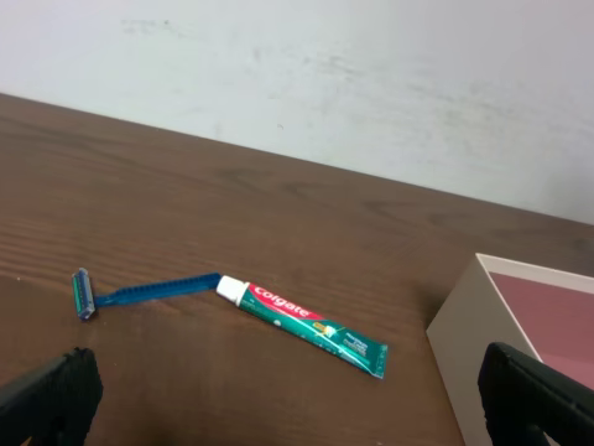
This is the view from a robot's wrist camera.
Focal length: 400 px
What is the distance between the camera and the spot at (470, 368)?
30cm

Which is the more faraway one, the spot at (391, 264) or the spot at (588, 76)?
the spot at (588, 76)

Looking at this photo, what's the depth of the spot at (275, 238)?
43cm

